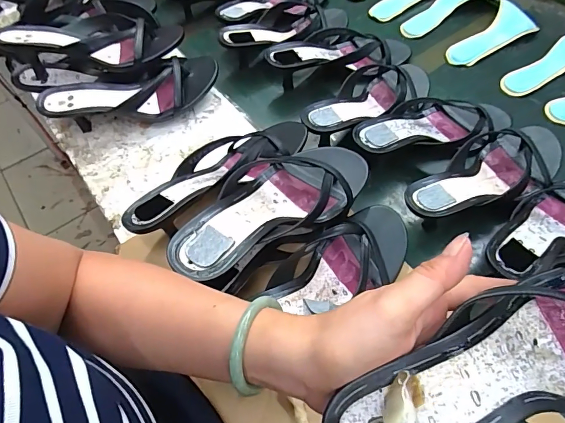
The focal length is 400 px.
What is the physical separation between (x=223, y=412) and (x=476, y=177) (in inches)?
15.35

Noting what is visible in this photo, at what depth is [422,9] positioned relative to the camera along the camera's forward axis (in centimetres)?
73.3

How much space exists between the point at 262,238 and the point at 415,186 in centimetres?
20.4

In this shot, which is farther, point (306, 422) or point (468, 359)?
point (306, 422)

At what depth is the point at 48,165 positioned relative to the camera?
5.055 feet

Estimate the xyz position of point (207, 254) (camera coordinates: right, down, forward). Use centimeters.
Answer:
(-6.3, 3.6, 33.4)

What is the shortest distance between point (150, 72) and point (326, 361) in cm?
53.4

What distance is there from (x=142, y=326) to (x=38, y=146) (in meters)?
1.601

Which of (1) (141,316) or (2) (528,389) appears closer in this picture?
(2) (528,389)

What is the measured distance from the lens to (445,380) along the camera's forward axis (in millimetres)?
210

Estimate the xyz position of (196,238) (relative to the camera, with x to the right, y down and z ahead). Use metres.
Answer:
(-0.074, 0.023, 0.340)

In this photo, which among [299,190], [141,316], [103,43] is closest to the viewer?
[141,316]

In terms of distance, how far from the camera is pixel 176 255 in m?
0.325

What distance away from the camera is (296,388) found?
0.721ft

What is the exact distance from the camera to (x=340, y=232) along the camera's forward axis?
0.393 m

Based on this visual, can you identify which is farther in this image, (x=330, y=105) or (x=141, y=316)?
(x=330, y=105)

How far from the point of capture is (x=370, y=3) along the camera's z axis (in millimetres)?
752

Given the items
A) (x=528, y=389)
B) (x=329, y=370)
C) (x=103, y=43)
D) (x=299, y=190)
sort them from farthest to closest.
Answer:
(x=103, y=43), (x=299, y=190), (x=528, y=389), (x=329, y=370)

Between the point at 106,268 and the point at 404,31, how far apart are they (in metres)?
0.646

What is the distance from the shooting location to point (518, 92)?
612mm

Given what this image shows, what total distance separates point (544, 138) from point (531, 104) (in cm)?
10.6

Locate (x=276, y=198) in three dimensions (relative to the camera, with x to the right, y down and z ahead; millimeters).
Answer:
(-6, -13, 422)

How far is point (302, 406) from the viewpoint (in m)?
0.363
